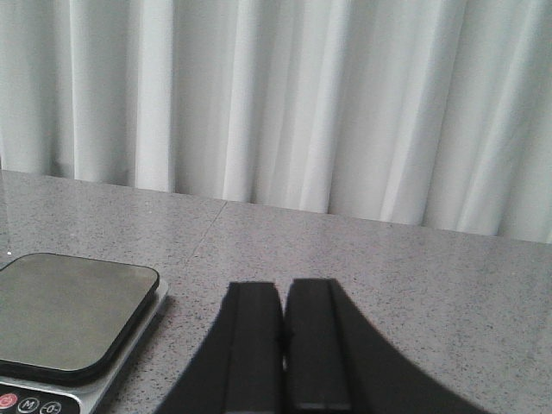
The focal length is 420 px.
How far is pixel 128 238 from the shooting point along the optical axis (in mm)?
548

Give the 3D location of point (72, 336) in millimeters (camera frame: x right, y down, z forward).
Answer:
(-146, 102, 312)

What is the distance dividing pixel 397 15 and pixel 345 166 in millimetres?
238

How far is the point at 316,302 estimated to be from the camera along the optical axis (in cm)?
10.0

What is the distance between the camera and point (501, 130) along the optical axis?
2.121 ft

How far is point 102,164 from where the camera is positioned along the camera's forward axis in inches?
29.01

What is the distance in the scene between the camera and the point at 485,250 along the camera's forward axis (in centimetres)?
63.2

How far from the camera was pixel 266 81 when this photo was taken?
678mm

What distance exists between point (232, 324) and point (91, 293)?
0.314 m

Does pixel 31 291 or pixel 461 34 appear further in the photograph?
pixel 461 34

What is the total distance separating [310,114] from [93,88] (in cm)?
35.1

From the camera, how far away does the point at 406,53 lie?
64.9 centimetres

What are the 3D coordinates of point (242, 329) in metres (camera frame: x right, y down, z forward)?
(-0.006, 0.027, 0.088)

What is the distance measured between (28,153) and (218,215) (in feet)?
1.204

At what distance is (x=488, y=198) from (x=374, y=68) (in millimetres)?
276

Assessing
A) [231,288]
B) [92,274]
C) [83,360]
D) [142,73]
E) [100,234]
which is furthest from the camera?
[142,73]

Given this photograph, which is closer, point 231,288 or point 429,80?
point 231,288

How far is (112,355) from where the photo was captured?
1.031 feet

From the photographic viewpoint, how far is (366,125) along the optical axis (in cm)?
69.3

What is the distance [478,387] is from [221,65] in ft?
1.828

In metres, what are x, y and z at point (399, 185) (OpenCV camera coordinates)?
(0.205, -0.018, 0.690)

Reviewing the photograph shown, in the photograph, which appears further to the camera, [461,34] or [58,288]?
[461,34]

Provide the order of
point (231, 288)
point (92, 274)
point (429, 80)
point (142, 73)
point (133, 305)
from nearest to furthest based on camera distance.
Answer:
point (231, 288) → point (133, 305) → point (92, 274) → point (429, 80) → point (142, 73)
